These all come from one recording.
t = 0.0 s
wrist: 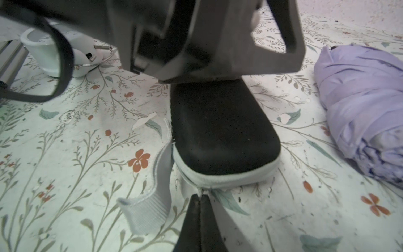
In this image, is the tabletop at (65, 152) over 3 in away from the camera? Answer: Yes
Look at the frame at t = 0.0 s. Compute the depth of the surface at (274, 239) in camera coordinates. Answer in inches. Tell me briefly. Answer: 3.5 in, roughly.
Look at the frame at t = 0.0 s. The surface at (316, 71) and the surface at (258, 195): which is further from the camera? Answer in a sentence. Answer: I'd go with the surface at (316, 71).
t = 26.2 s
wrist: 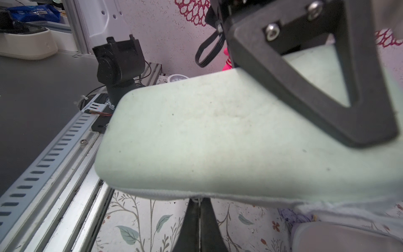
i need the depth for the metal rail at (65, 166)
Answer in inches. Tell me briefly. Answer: 9.5 in from the camera.
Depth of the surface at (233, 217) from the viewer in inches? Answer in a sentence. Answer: Its depth is about 9.1 in.
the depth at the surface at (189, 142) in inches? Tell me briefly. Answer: Roughly 3.2 in from the viewpoint.
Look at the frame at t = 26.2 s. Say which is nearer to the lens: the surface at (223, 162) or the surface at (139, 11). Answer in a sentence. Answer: It looks like the surface at (223, 162) is nearer.
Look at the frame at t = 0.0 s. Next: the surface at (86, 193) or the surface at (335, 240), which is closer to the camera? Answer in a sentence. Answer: The surface at (335, 240) is closest.
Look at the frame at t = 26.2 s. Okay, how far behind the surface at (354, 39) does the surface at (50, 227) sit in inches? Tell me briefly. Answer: About 4.6 in further away.
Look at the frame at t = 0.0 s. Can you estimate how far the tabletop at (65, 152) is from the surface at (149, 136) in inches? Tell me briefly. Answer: roughly 3.1 in
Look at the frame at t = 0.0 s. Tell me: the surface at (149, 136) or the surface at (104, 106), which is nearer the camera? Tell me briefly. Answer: Looks like the surface at (149, 136).
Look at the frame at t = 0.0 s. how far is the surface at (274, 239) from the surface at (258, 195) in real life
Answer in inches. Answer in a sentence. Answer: I get 1.0 in.
